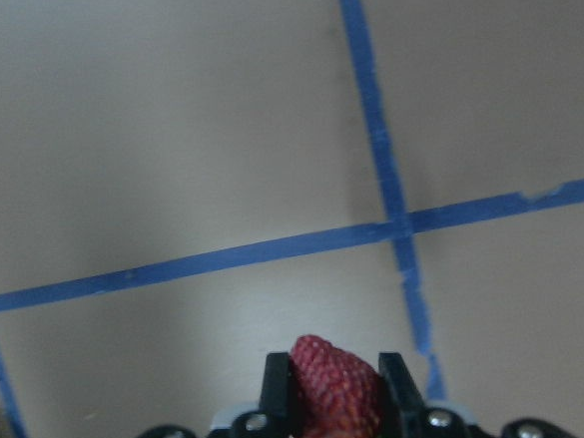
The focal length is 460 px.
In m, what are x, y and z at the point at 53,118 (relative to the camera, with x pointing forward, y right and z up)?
(0.235, -0.120, 0.051)

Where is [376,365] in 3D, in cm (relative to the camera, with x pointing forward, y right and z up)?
(22.0, 4.0, -7.0)

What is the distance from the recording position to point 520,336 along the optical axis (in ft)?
0.679

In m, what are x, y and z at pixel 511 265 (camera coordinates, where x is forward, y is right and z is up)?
(0.203, 0.097, -0.021)

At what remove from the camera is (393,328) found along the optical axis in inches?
8.53

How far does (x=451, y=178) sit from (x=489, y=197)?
1.8 cm

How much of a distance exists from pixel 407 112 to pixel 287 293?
0.101 m

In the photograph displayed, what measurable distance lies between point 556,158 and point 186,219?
17.0cm

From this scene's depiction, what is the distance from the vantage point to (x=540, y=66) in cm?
19.0

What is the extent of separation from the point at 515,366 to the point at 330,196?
0.375ft

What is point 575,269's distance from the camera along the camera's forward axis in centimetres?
19.9

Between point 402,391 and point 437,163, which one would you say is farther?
point 437,163

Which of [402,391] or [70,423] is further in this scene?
[70,423]

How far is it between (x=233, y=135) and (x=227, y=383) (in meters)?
0.124

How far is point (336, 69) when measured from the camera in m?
0.205

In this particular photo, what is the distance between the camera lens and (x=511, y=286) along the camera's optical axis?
20.5 centimetres

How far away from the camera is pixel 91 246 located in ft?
0.789

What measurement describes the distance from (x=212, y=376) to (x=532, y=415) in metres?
0.153

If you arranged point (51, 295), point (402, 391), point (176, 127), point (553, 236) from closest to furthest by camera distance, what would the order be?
point (402, 391), point (553, 236), point (176, 127), point (51, 295)

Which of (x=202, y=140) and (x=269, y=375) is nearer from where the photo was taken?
(x=269, y=375)

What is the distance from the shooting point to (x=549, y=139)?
0.194 m

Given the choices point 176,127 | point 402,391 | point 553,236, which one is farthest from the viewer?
point 176,127

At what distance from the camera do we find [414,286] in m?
0.212
